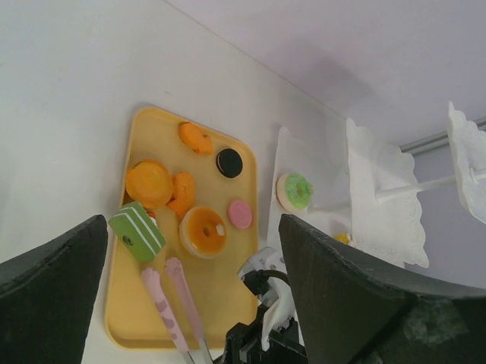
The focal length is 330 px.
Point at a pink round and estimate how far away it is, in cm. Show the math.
Location: (241, 215)
Edge pixels: (235, 200), (244, 228)
Size in the image = √((244 − 235)² + (228 − 200)²) = 29 px
True size ≈ 4.5 cm
Depth = focal length × true size / size in the image = 330 × 4.5 / 29 = 51.2 cm
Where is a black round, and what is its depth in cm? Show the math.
Location: (229, 161)
Edge pixels: (223, 150), (236, 176)
Size in the image = √((236 − 223)² + (176 − 150)²) = 29 px
True size ≈ 4.5 cm
Depth = focal length × true size / size in the image = 330 × 4.5 / 29 = 51.2 cm
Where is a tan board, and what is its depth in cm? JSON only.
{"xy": [225, 301], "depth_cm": 44.4}
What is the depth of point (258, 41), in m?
0.61
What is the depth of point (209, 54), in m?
0.58
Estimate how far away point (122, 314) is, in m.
0.36
